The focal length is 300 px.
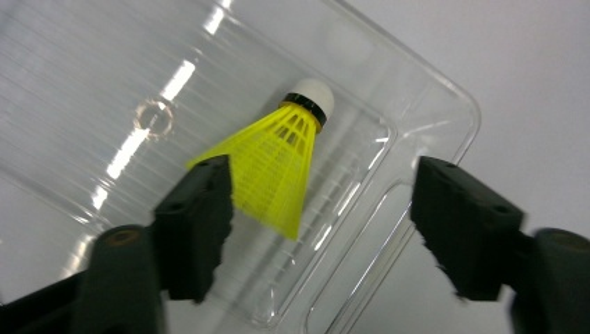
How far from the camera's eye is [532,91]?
19.6 centimetres

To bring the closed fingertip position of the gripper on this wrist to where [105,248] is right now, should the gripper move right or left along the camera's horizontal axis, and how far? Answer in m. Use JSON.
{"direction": "left", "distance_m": 0.050}

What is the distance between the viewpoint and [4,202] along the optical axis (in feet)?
0.571

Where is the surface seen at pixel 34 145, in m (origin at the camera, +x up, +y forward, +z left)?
(0.013, 0.173, 0.151)

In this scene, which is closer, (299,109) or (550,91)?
(299,109)

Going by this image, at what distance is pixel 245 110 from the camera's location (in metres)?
0.182

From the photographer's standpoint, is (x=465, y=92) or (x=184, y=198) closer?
(x=184, y=198)

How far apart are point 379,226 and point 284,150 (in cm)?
8.2

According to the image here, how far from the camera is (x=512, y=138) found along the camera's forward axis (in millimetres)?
197

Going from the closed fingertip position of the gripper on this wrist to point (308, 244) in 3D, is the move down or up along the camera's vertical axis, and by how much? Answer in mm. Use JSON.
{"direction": "down", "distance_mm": 41}

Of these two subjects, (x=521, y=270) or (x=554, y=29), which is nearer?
(x=521, y=270)

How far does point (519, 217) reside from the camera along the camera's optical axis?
2.66 inches

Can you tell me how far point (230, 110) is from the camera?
0.594 ft

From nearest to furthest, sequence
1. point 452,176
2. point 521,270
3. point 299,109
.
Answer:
point 521,270 < point 452,176 < point 299,109

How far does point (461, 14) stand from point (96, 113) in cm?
23.1

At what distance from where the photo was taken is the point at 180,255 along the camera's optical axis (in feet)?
0.234

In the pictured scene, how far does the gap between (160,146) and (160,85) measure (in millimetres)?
36

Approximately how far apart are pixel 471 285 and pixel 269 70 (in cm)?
15.1

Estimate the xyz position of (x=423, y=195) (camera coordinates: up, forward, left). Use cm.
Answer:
(-0.9, 9.8, -4.2)

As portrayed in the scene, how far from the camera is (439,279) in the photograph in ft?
0.655

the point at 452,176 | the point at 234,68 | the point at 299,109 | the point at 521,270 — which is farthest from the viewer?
the point at 234,68

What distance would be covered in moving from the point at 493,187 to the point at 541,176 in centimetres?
3.5

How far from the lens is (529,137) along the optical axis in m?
0.198

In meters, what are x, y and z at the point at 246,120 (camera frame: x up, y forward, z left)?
(0.028, 0.182, 0.029)

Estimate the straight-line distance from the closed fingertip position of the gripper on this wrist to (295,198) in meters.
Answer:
0.054

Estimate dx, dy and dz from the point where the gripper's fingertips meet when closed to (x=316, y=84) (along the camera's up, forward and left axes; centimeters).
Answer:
(5.5, 5.9, -0.3)

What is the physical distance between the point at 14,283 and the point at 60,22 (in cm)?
15.4
